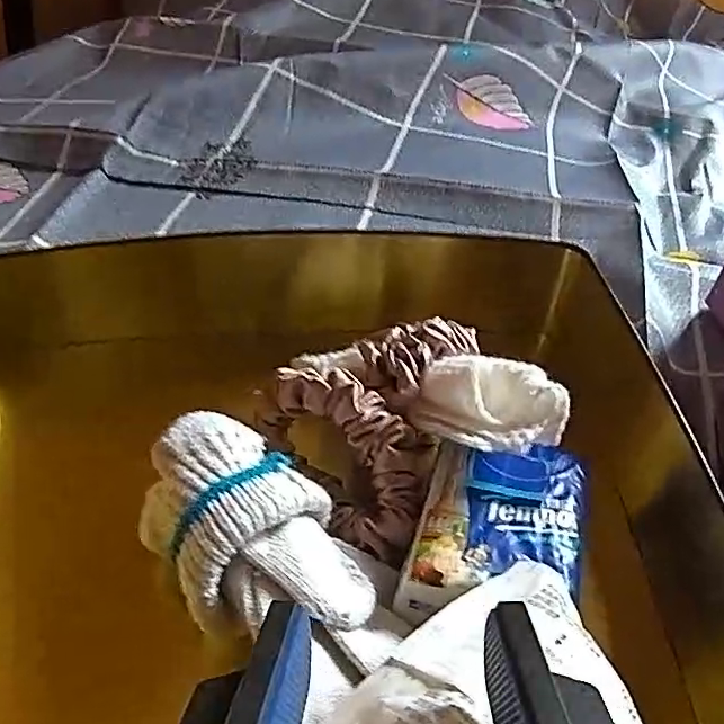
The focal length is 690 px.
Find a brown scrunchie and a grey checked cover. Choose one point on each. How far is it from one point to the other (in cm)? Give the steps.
Brown scrunchie: at (364, 384), depth ≈ 24.3 cm
Grey checked cover: at (552, 94), depth ≈ 50.9 cm
Gap in the image plane ≈ 29.7 cm
Depth gap = 50.9 - 24.3 = 26.6 cm
Distance = √(gap in the image plane² + depth gap²) = √(29.7² + 26.6²) = 39.9 cm
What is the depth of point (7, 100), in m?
0.470
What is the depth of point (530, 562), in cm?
20.1
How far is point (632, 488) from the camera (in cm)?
25.4
